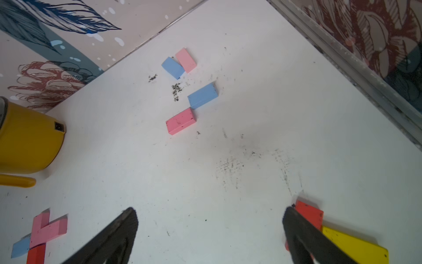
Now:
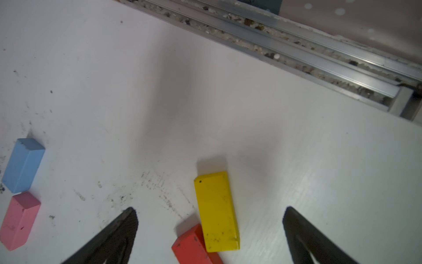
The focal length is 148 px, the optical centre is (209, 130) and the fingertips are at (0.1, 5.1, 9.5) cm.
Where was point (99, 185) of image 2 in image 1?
[241, 136]
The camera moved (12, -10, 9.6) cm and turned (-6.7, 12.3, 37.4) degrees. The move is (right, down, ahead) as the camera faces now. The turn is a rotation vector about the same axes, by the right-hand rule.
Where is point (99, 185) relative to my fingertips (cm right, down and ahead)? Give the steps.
In image 1: (241, 136)
Lens distortion: small
Corrected for the turn = (241, 136) rotated by (6.7, -12.3, -37.4) degrees = (203, 109)
Shift in x = 203 - 99 = 104 px
Pixels from centre = 203 - 209 = -6 px
Depth = (focal length * move right - pixels from centre * move ahead) / shift = (148 * 12 - (-6) * 9.6) / 104 = (1776 - (-57.6)) / 104 = 1833.6 / 104 = 17.6 cm
Right of the camera: about -13.1 cm
Down from the camera: about 6.2 cm
Offset = (right, down, depth) - fingertips = (-13.1, 6.2, 17.6) - (0.1, 5.1, 9.5) = (-13.2, 1.1, 8.1) cm
Between the fingers? no
